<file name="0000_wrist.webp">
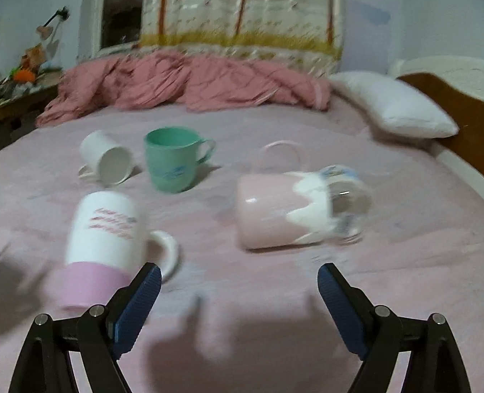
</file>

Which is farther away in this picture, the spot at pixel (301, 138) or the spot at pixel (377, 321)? Probably the spot at pixel (301, 138).
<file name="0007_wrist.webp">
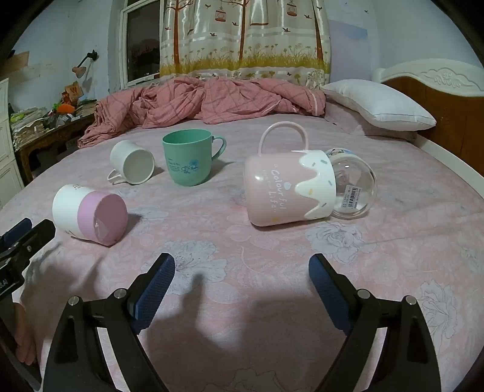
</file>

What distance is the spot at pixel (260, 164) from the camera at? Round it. Approximately 18 centimetres.
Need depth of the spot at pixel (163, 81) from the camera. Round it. About 104 centimetres.
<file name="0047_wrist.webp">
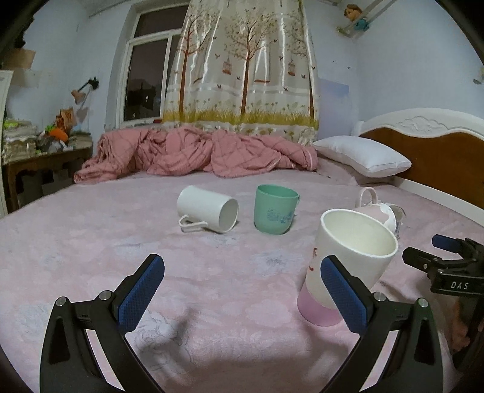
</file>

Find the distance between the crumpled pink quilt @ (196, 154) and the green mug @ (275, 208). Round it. Straight line: 76 centimetres.
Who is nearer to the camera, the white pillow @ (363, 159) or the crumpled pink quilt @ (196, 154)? It's the white pillow.
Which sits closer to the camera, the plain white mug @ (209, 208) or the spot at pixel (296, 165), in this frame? It looks like the plain white mug @ (209, 208) is nearer.
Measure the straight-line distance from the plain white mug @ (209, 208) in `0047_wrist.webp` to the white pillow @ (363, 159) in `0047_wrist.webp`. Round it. About 82 centimetres.
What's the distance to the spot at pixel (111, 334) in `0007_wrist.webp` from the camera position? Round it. I'd estimate 4 centimetres.
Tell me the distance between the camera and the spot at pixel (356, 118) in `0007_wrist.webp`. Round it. It's about 67 centimetres away.
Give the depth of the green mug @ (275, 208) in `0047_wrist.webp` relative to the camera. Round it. Somewhere near 35 centimetres.
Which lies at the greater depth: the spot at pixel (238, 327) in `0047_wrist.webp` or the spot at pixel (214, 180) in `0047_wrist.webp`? The spot at pixel (214, 180) in `0047_wrist.webp` is the farther one.
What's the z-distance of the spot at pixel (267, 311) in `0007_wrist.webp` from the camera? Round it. I'd estimate 12 centimetres.
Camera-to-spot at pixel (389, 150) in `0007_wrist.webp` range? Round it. It's about 46 centimetres away.
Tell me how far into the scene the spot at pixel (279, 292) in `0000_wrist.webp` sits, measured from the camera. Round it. Maybe 19 centimetres.
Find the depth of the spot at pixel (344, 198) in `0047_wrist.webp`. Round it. It's roughly 62 centimetres from the lens.
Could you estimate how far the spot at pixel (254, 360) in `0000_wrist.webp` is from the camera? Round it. I'd say 13 centimetres.
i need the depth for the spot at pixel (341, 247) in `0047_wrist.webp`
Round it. Roughly 11 centimetres.
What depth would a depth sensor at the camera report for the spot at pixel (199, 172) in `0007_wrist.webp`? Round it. About 31 centimetres.
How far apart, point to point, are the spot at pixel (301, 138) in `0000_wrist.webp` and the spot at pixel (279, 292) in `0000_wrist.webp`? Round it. Straight line: 52 centimetres.
